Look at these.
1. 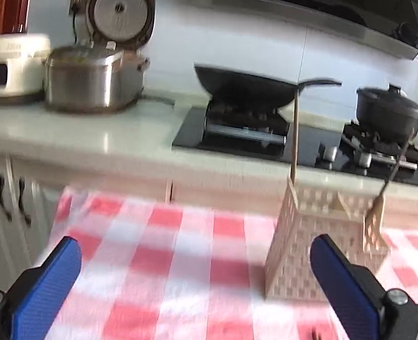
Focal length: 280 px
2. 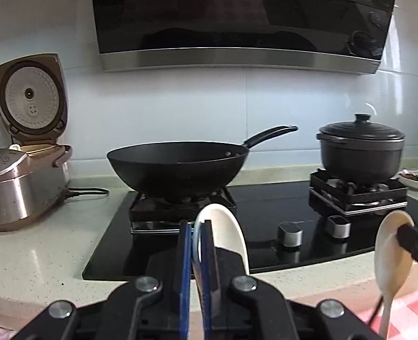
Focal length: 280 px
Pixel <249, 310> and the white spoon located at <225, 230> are 0.071 m apart.
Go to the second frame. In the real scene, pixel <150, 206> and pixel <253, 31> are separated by 0.535 m, point to point.
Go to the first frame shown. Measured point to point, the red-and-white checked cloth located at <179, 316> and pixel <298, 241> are 0.164 m apart.
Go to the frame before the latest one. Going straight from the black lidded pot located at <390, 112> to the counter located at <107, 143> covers 0.727 m.
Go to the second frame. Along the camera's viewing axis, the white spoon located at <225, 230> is 0.146 m out.
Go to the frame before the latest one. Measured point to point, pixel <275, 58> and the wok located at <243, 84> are 0.436 m apart.
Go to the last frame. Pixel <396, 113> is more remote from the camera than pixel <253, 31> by 0.256 m.
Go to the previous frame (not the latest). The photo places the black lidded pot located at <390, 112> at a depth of 0.651 m.
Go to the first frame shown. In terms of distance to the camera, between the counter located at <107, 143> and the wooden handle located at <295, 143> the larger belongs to the counter.
